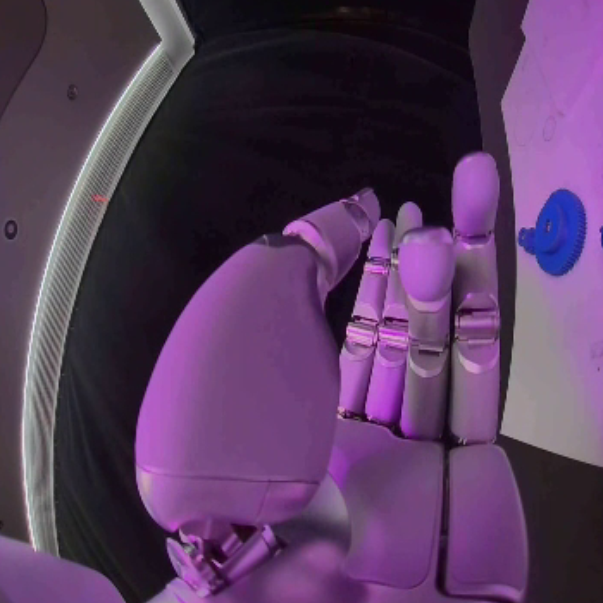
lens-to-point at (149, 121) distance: 40 in
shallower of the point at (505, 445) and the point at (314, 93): the point at (505, 445)
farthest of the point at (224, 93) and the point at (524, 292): the point at (224, 93)
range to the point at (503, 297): 9 in
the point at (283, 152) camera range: 29 in
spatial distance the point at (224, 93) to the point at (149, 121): 21 in
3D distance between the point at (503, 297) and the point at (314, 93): 34 in
